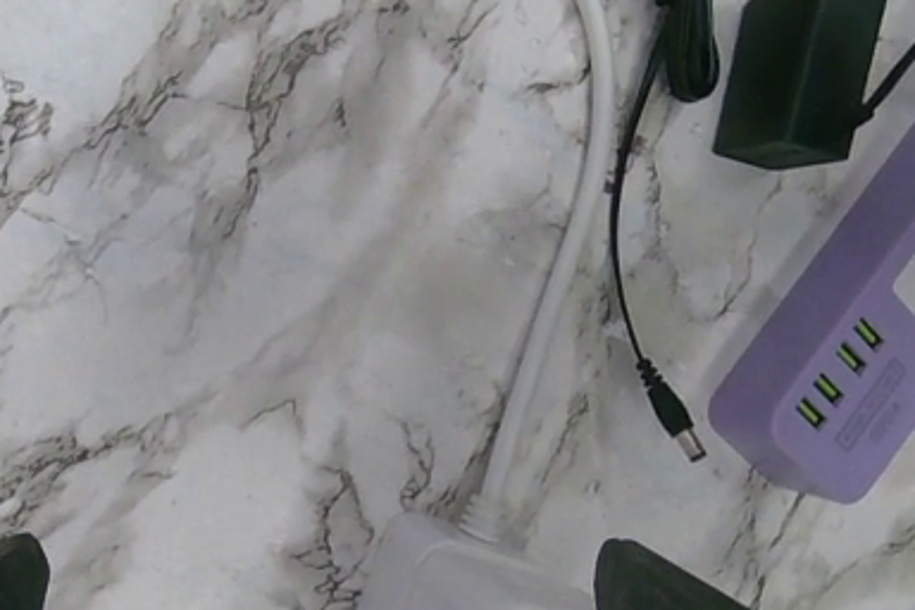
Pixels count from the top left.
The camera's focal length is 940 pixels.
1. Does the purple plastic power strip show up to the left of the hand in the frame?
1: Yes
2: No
2
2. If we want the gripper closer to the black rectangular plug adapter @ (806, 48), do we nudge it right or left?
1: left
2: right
2
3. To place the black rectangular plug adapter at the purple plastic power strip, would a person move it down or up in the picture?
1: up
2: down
2
